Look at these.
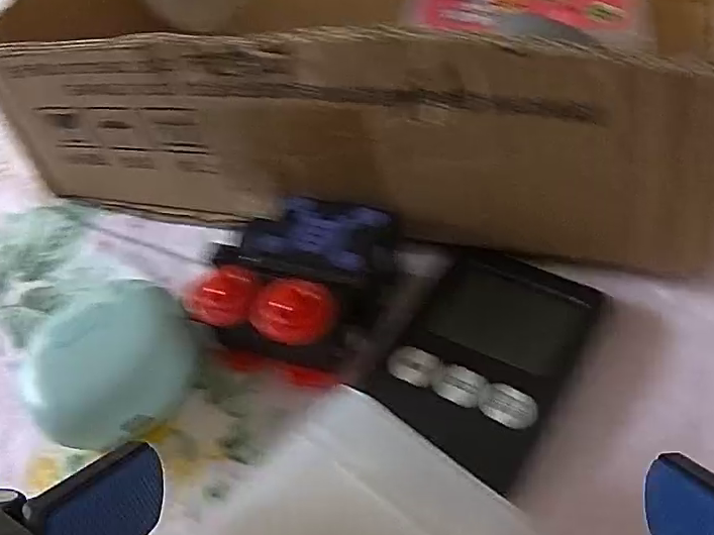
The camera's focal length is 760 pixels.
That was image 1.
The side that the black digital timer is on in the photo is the right.
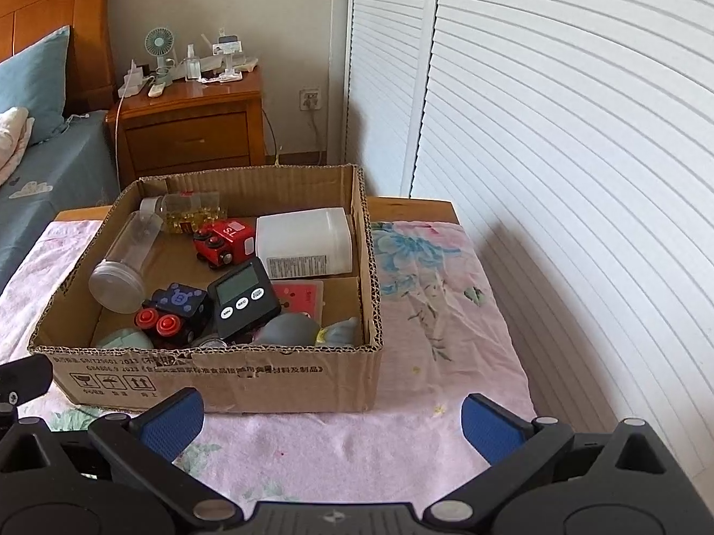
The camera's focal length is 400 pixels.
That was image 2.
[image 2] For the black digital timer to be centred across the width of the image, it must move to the right.
